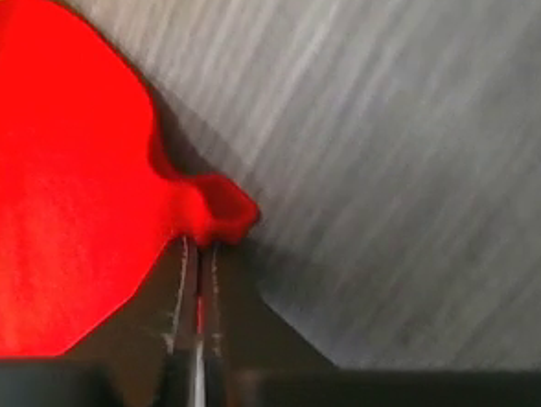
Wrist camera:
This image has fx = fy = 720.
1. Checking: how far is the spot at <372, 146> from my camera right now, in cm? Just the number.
12.5
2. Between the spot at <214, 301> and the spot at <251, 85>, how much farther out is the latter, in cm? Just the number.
2.6
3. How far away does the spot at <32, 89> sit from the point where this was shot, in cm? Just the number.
16.8
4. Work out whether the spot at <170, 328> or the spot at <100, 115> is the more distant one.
spot at <100, 115>
